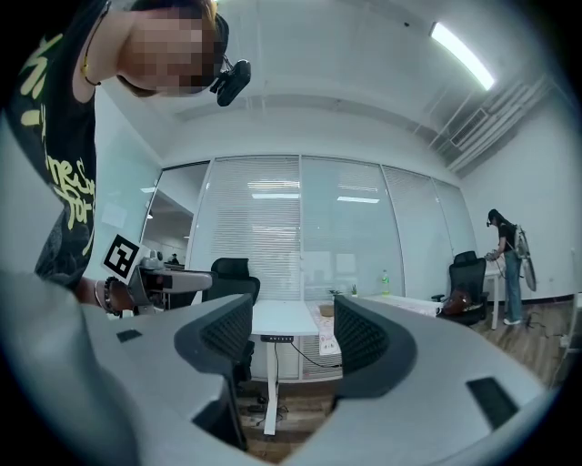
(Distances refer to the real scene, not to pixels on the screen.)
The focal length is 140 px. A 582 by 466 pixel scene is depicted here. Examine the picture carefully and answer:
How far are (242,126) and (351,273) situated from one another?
97.77 inches

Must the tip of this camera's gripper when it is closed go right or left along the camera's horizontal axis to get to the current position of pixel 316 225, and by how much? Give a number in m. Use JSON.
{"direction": "right", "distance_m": 0.238}

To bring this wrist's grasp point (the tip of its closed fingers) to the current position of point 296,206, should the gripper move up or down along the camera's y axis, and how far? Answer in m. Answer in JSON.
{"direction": "up", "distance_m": 0.291}

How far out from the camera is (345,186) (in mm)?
1467

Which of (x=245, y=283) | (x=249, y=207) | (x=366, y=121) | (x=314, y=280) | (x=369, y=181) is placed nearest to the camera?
(x=245, y=283)

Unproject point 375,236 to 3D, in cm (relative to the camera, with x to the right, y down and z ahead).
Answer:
(86.7, 6.9, 130.3)

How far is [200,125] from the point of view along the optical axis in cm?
182.1

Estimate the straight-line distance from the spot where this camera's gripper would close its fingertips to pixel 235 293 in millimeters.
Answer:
1030

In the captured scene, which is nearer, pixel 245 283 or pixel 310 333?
pixel 310 333

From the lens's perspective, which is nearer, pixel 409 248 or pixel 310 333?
pixel 310 333

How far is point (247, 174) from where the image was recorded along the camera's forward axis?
4.855ft

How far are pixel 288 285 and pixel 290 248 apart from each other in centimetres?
33.3

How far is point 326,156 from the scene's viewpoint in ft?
5.120

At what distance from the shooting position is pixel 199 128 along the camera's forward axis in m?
1.784

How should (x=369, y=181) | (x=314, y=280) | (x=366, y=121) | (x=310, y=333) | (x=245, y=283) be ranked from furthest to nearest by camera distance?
(x=366, y=121)
(x=369, y=181)
(x=314, y=280)
(x=245, y=283)
(x=310, y=333)

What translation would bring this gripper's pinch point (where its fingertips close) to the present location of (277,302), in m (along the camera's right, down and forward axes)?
(-0.107, 0.525, 0.898)

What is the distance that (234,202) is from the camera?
1363 millimetres

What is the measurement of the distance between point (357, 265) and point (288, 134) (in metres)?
1.868

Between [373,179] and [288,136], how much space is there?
125.8 centimetres

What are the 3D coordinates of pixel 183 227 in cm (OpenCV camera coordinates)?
(-181.7, -4.2, 192.7)

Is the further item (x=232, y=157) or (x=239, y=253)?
(x=232, y=157)

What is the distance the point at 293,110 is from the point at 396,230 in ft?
7.883

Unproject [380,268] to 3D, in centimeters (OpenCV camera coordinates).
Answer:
(88.5, 38.5, 120.7)

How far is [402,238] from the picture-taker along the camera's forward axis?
4.226 feet

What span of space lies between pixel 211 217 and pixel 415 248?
90.10 inches

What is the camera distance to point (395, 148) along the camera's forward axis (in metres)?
1.710

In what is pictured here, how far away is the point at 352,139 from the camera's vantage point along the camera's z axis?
1.699 meters
